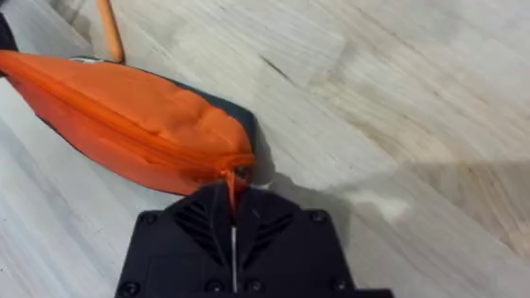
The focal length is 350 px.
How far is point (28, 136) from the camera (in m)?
0.376
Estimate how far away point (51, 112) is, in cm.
24.3
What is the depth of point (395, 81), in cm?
23.2
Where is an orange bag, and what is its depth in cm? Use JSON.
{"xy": [167, 133], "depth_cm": 21.9}
